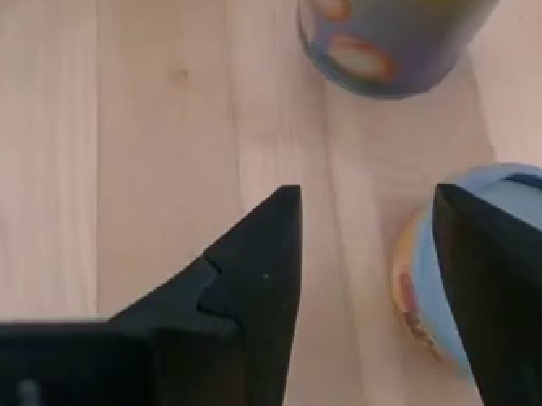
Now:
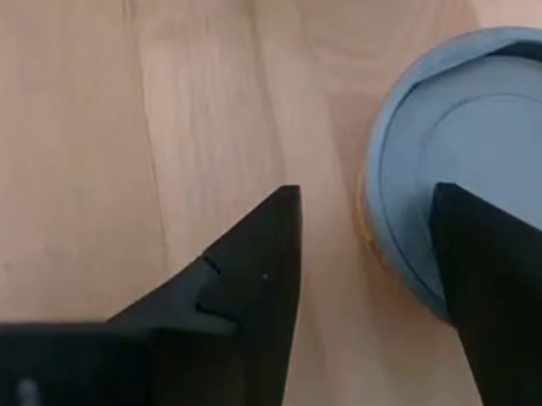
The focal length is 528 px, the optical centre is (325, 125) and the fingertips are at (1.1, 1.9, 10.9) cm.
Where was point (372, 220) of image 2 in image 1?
[407, 296]
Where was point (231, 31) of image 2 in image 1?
[309, 143]
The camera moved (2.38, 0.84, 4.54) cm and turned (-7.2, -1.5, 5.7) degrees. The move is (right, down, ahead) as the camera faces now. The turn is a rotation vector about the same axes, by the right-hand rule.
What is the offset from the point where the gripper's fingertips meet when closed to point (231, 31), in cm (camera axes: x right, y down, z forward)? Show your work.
Same point in image 1: (309, 143)
Lens distortion: small
Corrected for the turn = (309, 143) rotated by (7.2, 1.5, -5.7) degrees = (321, 77)
Shift in x = 321 - 231 = 90 px
Pixels from centre = 321 - 325 = -4 px
Depth = (focal length · move right - pixels from centre · move ahead) / shift = (528 · 2.38 - (-4) · 4.54) / 90 = (1256.64 - (-18.16)) / 90 = 1274.8 / 90 = 14.2 cm
Right of the camera = (x - centre x) · depth / focal length = (231 - 325) · 14.2 / 528 = -2.5 cm
Down from the camera = (y - centre y) · depth / focal length = (31 - 125) · 14.2 / 528 = -2.5 cm
From the fingertips = (right, down, depth) - fingertips = (-2.5, -2.5, 14.2) - (1.1, 1.9, 10.9) = (-3.6, -4.4, 3.3) cm
Is that point where the fingertips would close? no
